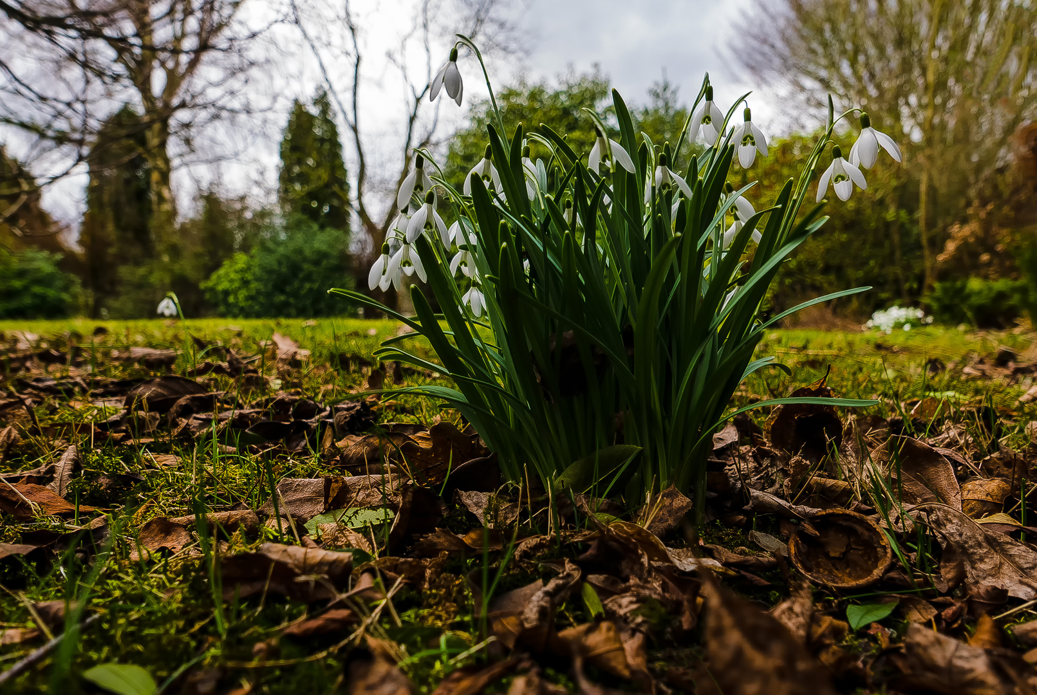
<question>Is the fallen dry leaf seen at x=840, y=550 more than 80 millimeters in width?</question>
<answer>no</answer>
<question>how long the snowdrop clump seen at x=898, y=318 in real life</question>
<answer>Probably 199 millimeters.</answer>
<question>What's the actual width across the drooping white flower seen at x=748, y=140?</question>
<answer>My estimate is 17 millimeters.</answer>
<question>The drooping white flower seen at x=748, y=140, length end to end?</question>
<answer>That's around 32 millimeters.</answer>
